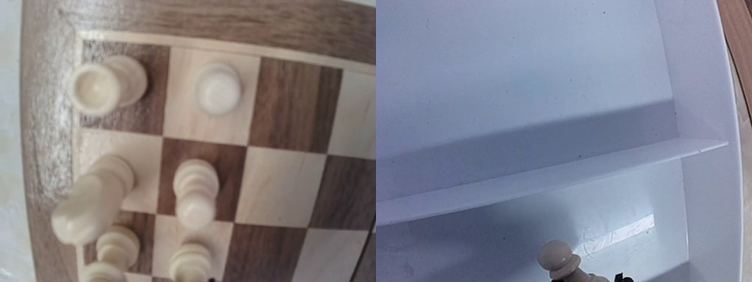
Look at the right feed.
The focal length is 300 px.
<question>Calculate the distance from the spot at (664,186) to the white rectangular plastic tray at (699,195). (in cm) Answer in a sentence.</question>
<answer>The white rectangular plastic tray at (699,195) lies at a distance from the spot at (664,186) of about 1.7 centimeters.</answer>
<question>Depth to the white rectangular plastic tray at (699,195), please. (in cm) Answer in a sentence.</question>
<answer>In camera coordinates, the white rectangular plastic tray at (699,195) has a depth of 12.2 centimeters.</answer>
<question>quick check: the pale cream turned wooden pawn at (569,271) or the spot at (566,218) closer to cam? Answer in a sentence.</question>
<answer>Of the pale cream turned wooden pawn at (569,271) and the spot at (566,218), the camera is closer to the pale cream turned wooden pawn at (569,271).</answer>
